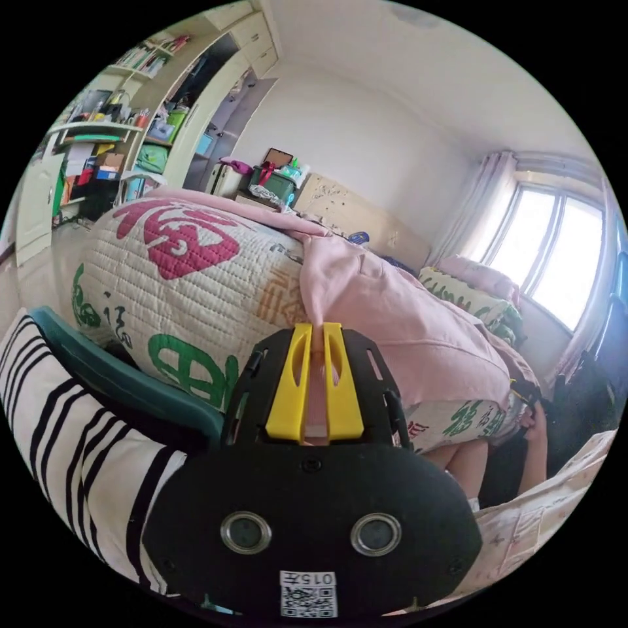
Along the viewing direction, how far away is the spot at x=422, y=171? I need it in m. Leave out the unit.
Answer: 1.951
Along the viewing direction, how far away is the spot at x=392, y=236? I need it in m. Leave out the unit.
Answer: 2.495
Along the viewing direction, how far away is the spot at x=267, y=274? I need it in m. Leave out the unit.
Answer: 0.206
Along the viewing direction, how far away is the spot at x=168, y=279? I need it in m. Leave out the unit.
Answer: 0.148
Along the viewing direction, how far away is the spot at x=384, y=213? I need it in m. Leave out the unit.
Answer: 2.346
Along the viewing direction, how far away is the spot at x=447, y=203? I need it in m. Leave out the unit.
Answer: 2.158
